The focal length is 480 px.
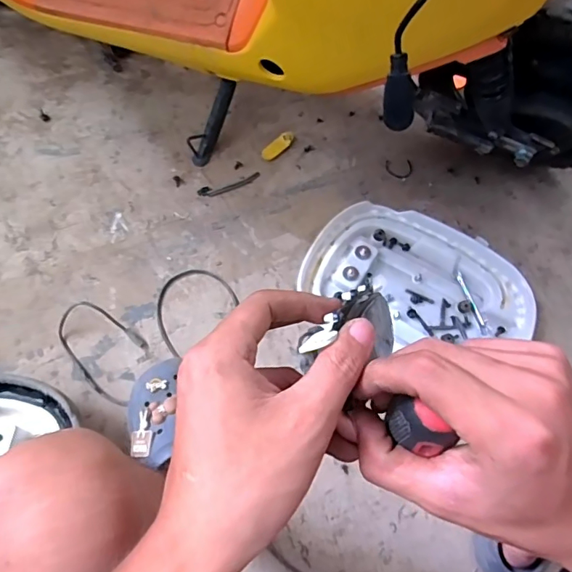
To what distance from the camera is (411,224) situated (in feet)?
2.71

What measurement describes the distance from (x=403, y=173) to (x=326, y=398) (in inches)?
30.29

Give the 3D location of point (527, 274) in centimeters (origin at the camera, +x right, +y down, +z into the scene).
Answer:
(41.0, -2.0, 81.5)

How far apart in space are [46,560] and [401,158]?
2.776 feet

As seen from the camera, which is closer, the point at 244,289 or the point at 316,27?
the point at 316,27

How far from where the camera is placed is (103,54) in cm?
99.3

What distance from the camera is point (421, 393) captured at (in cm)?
19.5

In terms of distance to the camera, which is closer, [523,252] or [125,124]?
[523,252]

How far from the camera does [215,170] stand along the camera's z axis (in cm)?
89.0

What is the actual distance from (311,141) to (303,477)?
2.670 feet

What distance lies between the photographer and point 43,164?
0.88m

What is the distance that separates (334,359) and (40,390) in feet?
1.83

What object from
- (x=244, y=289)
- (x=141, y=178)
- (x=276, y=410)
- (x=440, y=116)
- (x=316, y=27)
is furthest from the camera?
(x=141, y=178)

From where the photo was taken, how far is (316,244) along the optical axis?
2.646 feet

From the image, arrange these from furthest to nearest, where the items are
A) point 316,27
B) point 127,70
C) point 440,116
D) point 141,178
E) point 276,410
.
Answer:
point 127,70 > point 141,178 > point 440,116 > point 316,27 > point 276,410

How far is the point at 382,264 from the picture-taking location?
2.657 feet

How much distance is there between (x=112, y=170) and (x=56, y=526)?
29.69 inches

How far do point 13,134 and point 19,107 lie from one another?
0.229 ft

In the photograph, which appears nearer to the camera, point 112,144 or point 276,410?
point 276,410

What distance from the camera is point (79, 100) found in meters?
0.95

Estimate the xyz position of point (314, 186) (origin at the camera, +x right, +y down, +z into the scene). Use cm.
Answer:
(5.3, -18.5, 88.7)

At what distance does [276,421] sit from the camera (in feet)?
0.65

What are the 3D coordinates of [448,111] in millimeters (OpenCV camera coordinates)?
(240, -258, 708)
